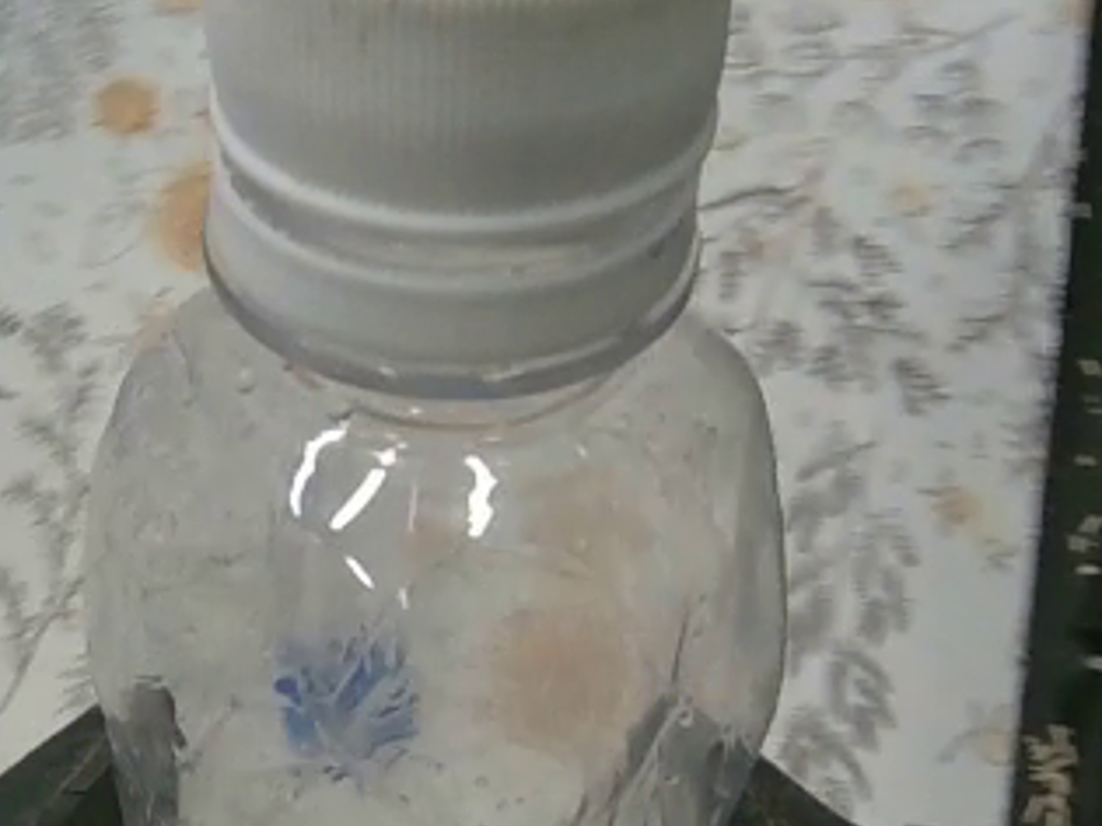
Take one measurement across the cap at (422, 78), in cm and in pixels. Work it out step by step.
Actual span ≈ 2.8 cm
Endpoints: (211, 78), (718, 78)
Apparent span = 718 − 211 = 507 px
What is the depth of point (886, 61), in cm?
41.1
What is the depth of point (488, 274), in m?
0.076
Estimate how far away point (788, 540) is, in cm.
35.3
